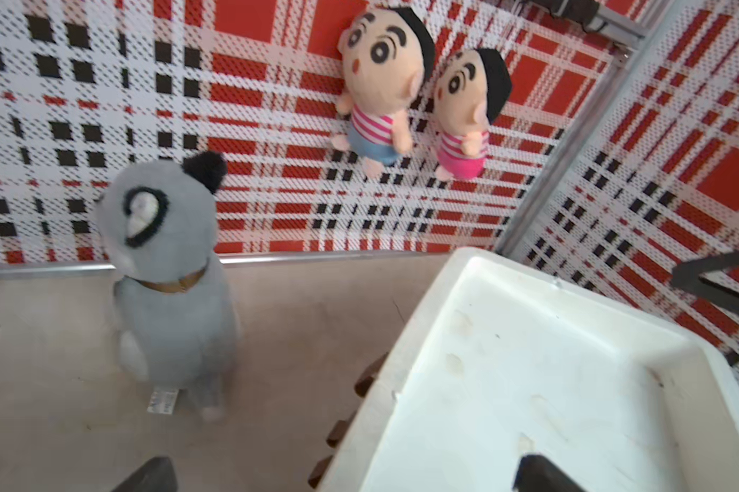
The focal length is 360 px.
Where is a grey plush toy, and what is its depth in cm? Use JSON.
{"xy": [155, 206], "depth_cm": 30.0}
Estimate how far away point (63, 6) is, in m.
0.359
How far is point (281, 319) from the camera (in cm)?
54.2
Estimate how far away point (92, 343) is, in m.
0.431
